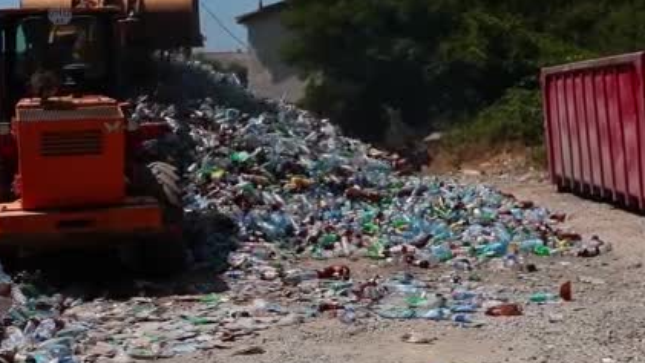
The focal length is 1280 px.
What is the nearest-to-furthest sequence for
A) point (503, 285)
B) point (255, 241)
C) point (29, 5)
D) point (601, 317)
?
point (601, 317), point (503, 285), point (255, 241), point (29, 5)

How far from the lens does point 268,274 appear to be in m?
12.1

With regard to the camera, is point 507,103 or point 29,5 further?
point 507,103

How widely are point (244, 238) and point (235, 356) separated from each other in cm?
523

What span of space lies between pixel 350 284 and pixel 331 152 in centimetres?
690

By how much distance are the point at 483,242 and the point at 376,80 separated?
92.1 feet

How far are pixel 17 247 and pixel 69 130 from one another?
114cm

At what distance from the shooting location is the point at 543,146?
28.6 meters

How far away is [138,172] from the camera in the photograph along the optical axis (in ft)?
41.3

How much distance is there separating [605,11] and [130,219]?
101 ft

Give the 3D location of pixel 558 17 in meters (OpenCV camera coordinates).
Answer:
(7.29, -5.07, 39.74)

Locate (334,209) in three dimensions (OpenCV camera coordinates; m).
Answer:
(0.15, 0.33, 15.52)

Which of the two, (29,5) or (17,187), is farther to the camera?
(29,5)

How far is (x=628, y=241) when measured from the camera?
46.9ft

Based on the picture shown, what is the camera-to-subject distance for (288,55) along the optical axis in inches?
1698

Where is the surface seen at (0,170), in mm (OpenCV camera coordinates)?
(-3159, -105, 12457)

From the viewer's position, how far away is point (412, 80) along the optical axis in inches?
1590

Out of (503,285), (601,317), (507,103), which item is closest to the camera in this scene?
(601,317)

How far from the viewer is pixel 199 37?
18.6m

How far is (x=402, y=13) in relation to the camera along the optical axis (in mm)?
40614

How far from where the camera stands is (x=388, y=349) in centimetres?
872

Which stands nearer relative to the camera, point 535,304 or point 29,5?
point 535,304

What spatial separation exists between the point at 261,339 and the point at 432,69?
97.7 feet
